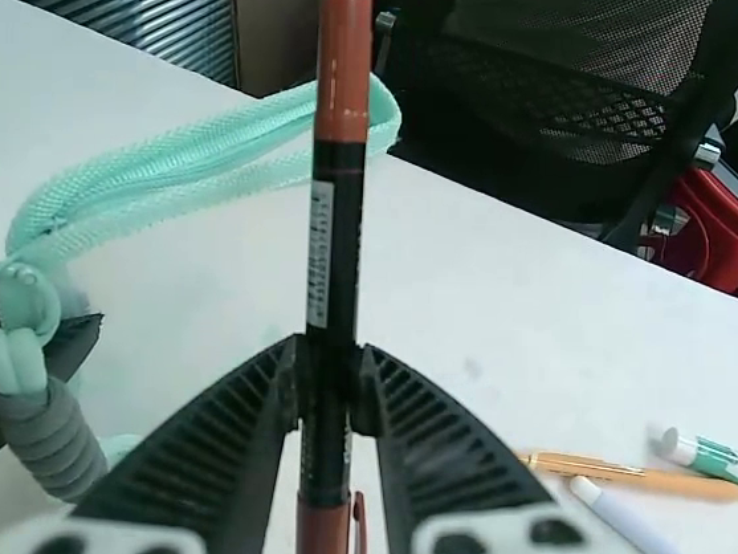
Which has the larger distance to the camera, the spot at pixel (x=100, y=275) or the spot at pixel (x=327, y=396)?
The spot at pixel (x=100, y=275).
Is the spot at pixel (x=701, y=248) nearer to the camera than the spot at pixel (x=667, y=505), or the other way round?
The spot at pixel (x=667, y=505).
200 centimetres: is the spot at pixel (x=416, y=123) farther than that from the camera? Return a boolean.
False
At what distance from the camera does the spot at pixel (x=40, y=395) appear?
13.5 centimetres.
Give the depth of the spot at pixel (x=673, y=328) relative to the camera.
45.1 centimetres.
